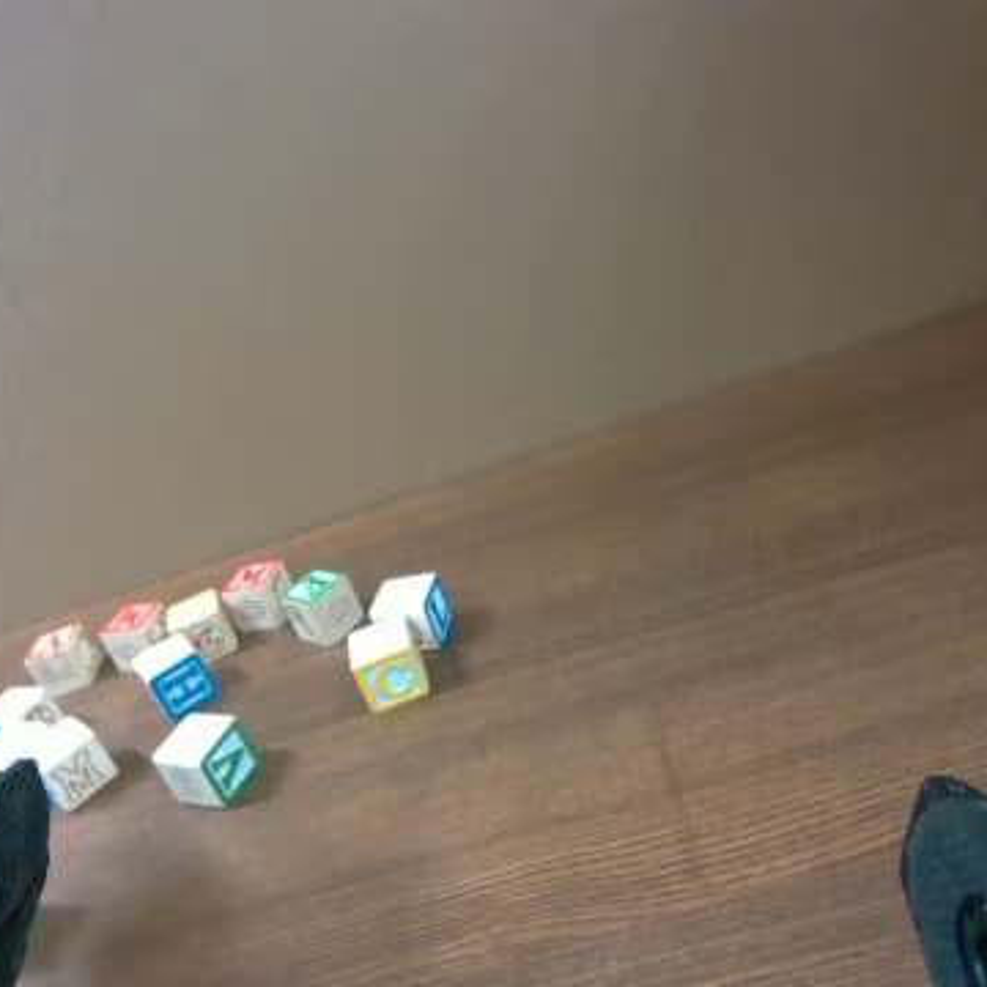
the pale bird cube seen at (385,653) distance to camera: 42.0 cm
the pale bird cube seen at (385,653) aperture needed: 3.4 cm
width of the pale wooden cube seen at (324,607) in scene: 3.9 cm
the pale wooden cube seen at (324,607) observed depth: 49.0 cm
